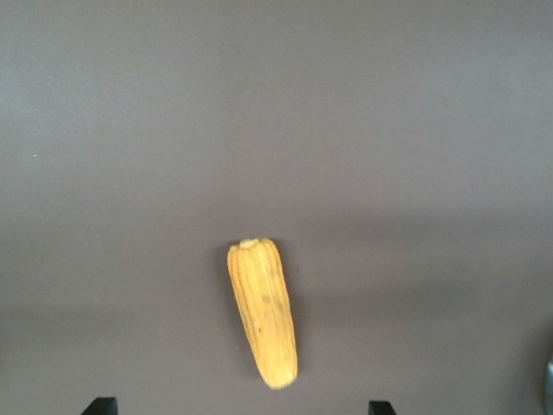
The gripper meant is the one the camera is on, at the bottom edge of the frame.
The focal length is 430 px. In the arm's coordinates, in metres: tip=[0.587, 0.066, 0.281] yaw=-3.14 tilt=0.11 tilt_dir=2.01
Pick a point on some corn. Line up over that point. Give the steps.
Corn: at (253, 260)
Going straight down, the gripper lands at: (248, 266)
Gap right in the image ≈ 0.005 m
Gap up in the image ≈ 0.005 m
Image right, in the arm's axes = (cos(yaw), sin(yaw)) = (cos(-3.14), sin(-3.14)) = (-1.000, -0.002)
Image up, in the arm's axes = (-sin(yaw), cos(yaw)) = (0.002, -1.000)
Move = gap right × image right + gap up × image up = 0.005 × (-1.000, -0.002) + 0.005 × (0.002, -1.000) = (-0.005, -0.005) m
Goal = tip + move = (0.587, 0.066) + (-0.005, -0.005) = (0.582, 0.061) m
Distance to move = √((-0.005)² + (-0.005)²) = 0.007 m
Already lined up (within 0.02 m)? 0.007 < 0.02, so yes
